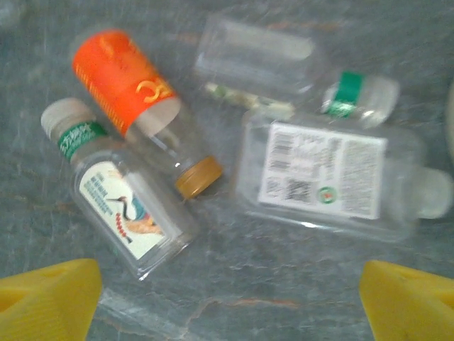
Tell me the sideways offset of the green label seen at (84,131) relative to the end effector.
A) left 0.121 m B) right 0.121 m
A) left 0.121 m
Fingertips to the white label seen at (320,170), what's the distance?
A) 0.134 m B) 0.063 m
A) 0.134 m
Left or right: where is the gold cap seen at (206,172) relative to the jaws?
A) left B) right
A) left
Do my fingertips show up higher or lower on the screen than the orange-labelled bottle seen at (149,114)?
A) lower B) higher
A) lower
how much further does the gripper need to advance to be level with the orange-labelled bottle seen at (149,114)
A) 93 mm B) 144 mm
B) 144 mm
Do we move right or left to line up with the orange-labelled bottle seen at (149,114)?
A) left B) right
A) left
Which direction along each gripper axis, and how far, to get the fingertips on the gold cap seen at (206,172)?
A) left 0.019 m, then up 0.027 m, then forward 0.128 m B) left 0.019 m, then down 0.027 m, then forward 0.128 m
B) left 0.019 m, then down 0.027 m, then forward 0.128 m
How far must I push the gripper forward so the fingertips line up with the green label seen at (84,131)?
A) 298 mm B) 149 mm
B) 149 mm
